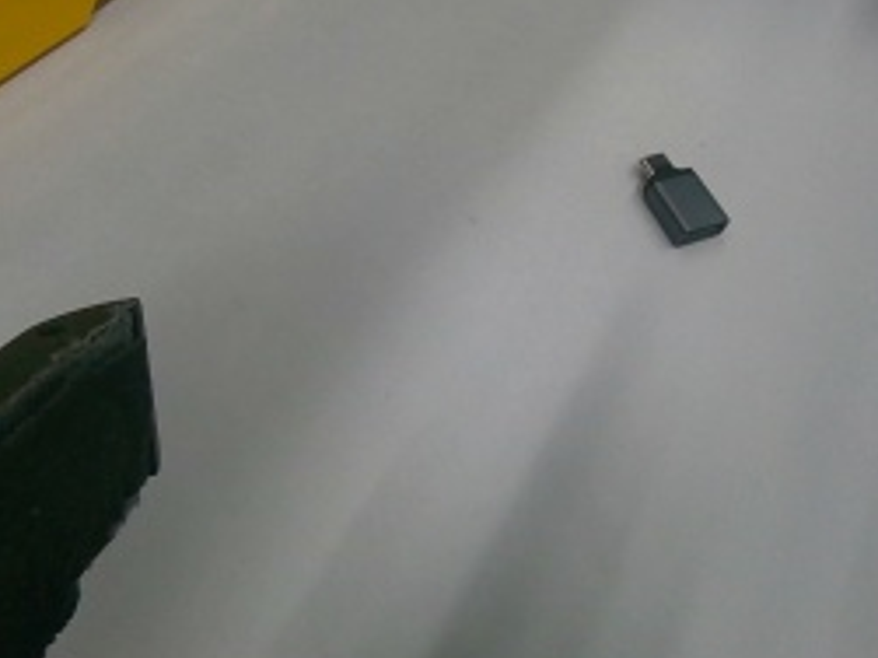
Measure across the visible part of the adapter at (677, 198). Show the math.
Actual span ≈ 1.6 cm
Endpoints: (651, 216), (701, 183)
Apparent span = sqrt((701 - 651)^2 + (216 - 183)^2) = 60 px
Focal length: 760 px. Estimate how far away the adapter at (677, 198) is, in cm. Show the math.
Distance from the camera = focal length * actual span / apparent span = 760 * 1.6 / 60 = 20.3 cm
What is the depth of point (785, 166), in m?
0.212
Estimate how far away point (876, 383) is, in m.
0.175
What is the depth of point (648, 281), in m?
0.184
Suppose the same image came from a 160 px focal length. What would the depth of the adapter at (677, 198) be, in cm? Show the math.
Distance from the camera = focal length * actual span / apparent span = 160 * 1.6 / 60 = 4.3 cm
